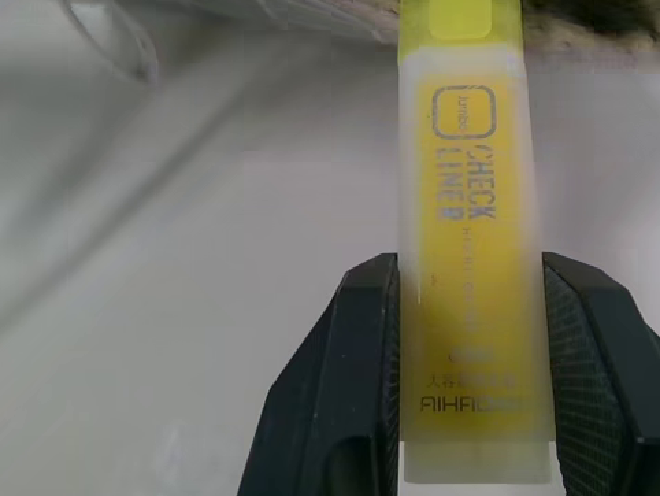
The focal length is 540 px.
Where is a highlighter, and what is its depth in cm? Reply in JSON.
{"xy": [466, 193], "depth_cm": 9.2}
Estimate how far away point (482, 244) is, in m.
0.089
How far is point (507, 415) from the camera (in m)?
0.081
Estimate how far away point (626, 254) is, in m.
0.177
